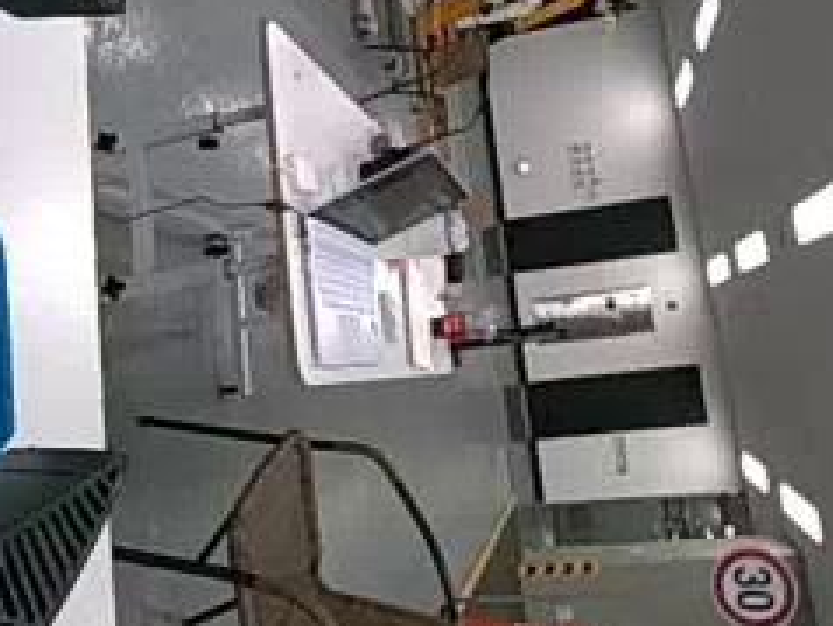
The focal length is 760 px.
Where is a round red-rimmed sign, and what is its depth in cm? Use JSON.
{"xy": [754, 585], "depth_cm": 419.2}
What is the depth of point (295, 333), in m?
1.136
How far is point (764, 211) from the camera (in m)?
6.371
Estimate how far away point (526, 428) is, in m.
9.503
